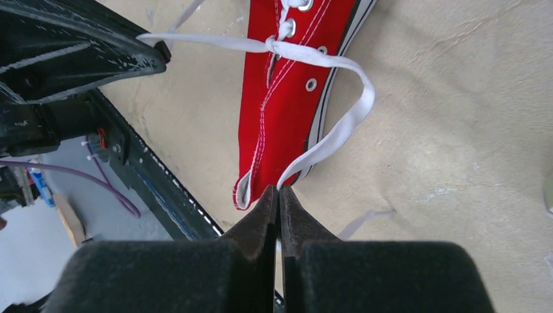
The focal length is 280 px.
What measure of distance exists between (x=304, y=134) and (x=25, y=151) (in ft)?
1.343

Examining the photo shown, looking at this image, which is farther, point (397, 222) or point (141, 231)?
point (141, 231)

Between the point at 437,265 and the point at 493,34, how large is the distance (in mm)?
166

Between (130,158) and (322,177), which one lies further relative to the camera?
(130,158)

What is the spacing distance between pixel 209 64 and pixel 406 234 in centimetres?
23.6

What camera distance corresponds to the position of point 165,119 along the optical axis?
1.197 ft

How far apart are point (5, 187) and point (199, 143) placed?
1682 mm

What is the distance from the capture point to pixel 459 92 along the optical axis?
0.164 metres

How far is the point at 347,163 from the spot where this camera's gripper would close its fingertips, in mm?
94

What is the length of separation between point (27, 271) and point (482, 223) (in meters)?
2.950

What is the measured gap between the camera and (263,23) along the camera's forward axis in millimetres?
194

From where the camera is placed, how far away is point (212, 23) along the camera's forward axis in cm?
26.0

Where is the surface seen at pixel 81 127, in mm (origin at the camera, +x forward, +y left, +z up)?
(442, 317, 54)

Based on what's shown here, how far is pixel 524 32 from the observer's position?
139mm

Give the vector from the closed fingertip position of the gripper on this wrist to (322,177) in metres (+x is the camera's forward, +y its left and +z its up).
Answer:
(0.096, -0.037, 0.001)

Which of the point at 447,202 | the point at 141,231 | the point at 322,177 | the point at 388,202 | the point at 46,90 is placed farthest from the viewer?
the point at 141,231

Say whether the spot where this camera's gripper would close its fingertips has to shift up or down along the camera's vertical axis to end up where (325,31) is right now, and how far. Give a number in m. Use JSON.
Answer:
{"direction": "up", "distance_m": 0.087}

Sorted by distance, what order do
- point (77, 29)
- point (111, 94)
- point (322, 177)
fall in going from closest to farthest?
point (77, 29)
point (322, 177)
point (111, 94)

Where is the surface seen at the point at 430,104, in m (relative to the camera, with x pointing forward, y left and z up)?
(0.175, -0.092, 0.036)

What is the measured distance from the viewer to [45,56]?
0.142m

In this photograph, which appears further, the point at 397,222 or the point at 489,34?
the point at 397,222

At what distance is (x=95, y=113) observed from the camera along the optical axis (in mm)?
454

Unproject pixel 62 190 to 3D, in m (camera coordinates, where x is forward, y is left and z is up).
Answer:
(0.787, 0.616, -0.081)

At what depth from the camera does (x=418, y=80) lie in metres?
0.174

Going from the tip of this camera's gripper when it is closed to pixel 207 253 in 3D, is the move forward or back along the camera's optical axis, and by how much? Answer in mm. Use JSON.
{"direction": "back", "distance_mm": 116}

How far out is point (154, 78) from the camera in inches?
13.74

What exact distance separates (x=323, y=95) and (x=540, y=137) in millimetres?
123
